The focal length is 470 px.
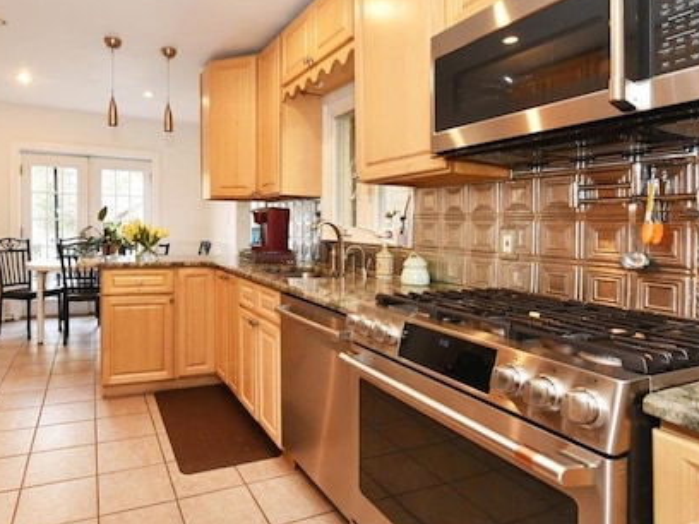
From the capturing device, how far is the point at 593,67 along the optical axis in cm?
119

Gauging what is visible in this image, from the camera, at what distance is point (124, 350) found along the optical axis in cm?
295

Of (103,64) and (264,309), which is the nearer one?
(264,309)

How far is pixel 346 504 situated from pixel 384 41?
176cm

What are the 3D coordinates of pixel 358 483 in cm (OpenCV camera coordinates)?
(2, 72, 162)

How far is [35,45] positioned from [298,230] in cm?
251

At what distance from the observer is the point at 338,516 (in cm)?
195

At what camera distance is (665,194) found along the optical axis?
4.72 ft

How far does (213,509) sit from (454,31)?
1.98m

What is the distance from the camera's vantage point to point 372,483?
1.54 metres

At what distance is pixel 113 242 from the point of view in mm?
3730

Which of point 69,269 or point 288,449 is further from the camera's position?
point 69,269

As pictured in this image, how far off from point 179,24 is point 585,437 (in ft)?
10.6

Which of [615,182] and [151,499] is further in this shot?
[151,499]

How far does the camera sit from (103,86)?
170 inches

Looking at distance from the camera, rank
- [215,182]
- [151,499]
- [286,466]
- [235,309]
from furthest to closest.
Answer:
[215,182] → [235,309] → [286,466] → [151,499]

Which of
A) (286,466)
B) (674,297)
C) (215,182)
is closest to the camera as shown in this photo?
(674,297)

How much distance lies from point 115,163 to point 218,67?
3021 mm

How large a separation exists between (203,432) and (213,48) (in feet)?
8.97

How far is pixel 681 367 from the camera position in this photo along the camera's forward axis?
0.95 meters

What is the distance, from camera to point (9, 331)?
14.7 feet

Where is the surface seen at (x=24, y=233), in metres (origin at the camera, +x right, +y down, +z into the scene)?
(-3.82, -0.33, 5.02)

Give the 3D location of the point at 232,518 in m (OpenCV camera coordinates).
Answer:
(-0.47, 0.99, 1.85)
